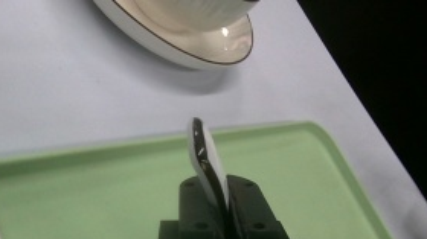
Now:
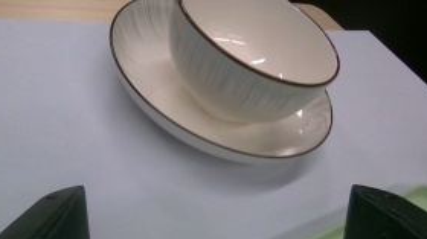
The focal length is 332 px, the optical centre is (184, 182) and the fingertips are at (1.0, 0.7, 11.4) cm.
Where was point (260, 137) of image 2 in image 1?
[189, 46]
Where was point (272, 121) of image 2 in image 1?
[202, 30]
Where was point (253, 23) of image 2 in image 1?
out of view
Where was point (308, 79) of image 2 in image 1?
out of view
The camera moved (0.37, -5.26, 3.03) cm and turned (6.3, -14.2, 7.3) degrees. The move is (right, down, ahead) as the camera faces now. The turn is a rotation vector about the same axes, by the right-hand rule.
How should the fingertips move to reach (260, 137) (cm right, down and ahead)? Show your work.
In image 1: (189, 46)
Lens distortion: small
Corrected for the turn = (189, 46) rotated by (-6.3, 14.2, -7.3) degrees = (256, 79)
Parallax in y = 79 − 137 = -58 px
Pixels from centre = 79 − 182 = -103 px
Depth = (focal length × move down − pixels from centre × move ahead) / parallax = (332 × (-5.26) − (-103) × 3.03) / (-58) = (-1746.32 − (-312.09)) / (-58) = -1434.23 / (-58) = 24.7 cm
Right of the camera = (x − centre x) × depth / focal length = (260 − 184) × 24.7 / 332 = 5.7 cm
Down from the camera = (y − centre y) × depth / focal length = (137 − 182) × 24.7 / 332 = -3.3 cm
From the fingertips = (right, down, depth) − fingertips = (5.7, -3.3, 24.7) − (1.0, 0.7, 11.4) = (4.7, -4.0, 13.3) cm
Between the fingers? no
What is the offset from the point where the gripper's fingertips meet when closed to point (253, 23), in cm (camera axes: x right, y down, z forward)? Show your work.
In image 1: out of view, so can't triangulate
Depth ≈ 25.2 cm
Right of the camera = (x − centre x) × depth / focal length = (253 − 184) × 25.2 / 332 = 5.2 cm
Down from the camera = (y − centre y) × depth / focal length = (23 − 182) × 25.2 / 332 = -12.1 cm
From the fingertips = (right, down, depth) − fingertips = (5.2, -12.1, 25.2) − (1.0, 0.7, 11.4) = (4.2, -12.8, 13.8) cm
Between the fingers? no
